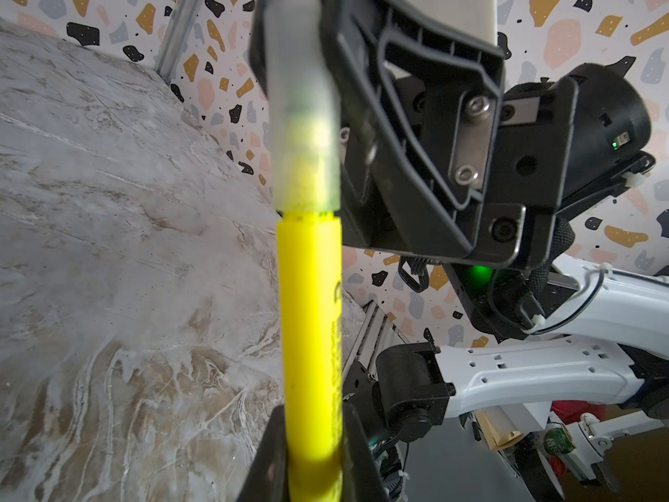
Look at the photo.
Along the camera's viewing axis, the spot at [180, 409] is 25.5cm out.
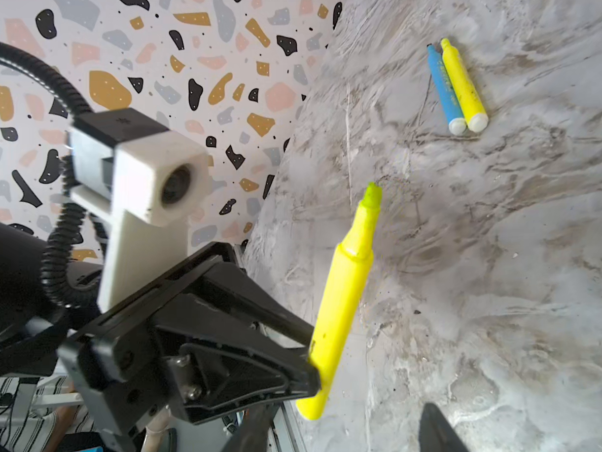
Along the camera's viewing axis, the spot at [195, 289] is 18.5cm out.
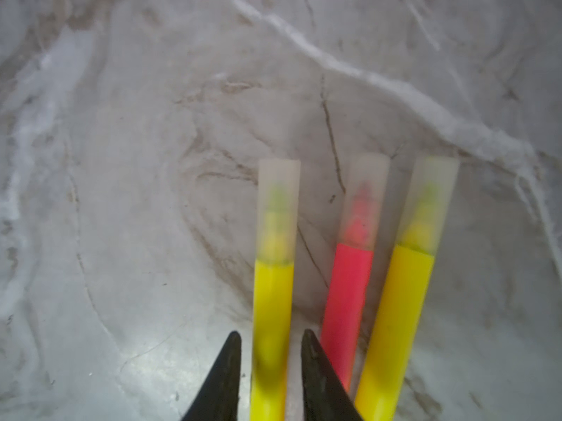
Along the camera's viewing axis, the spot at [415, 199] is 10.4cm out.
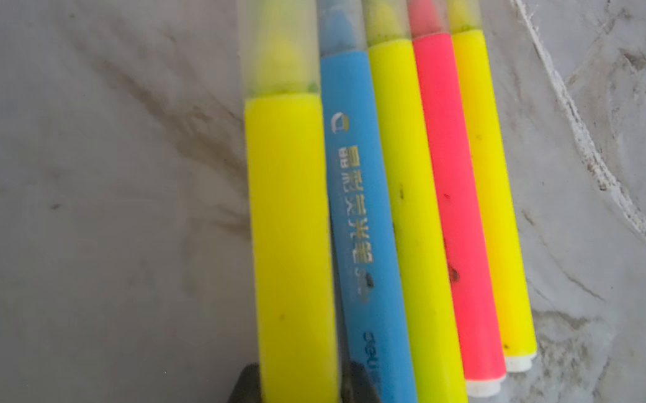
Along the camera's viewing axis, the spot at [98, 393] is 8.6cm out.
